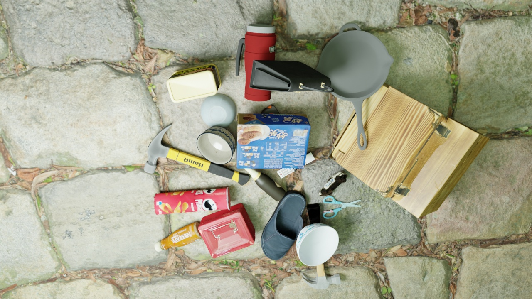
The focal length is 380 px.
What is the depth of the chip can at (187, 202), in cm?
120.4
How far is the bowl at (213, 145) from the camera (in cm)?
112.0
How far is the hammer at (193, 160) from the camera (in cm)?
118.1
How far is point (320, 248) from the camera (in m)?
1.28
